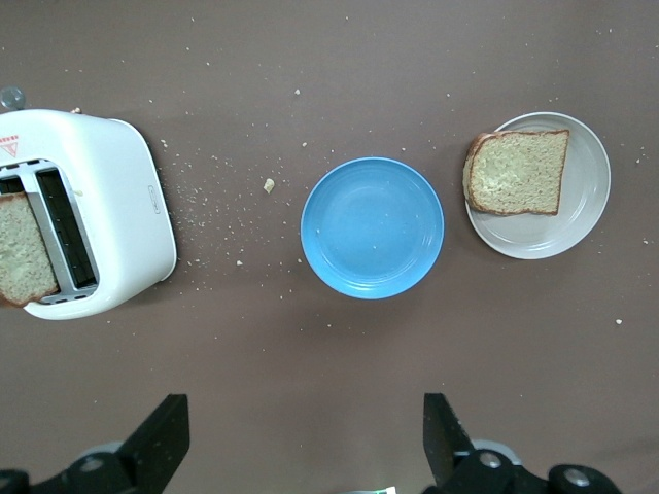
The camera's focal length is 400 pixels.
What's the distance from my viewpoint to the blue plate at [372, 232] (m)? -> Approximately 0.569 metres.
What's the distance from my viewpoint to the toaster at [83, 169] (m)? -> Approximately 0.403 metres.
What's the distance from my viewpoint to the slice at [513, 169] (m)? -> Approximately 0.520 metres.
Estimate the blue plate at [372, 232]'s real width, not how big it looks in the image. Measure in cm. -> Close to 19.6 centimetres.
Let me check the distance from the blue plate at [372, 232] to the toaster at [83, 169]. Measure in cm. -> My estimate is 35.6 centimetres.
